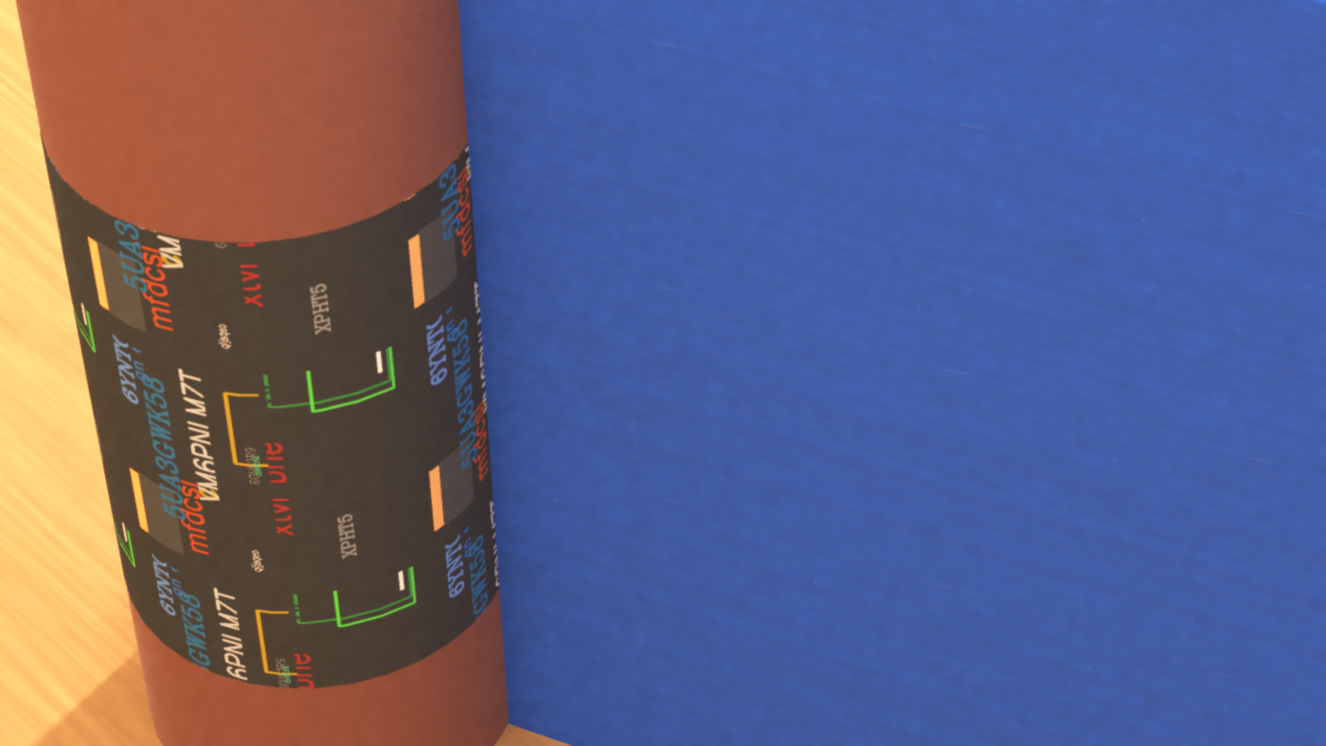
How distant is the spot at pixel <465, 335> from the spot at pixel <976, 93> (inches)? About 5 in
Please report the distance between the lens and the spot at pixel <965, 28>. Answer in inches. About 19 in
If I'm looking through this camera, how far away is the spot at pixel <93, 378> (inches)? About 22 in
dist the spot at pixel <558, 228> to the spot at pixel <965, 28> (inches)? About 4 in
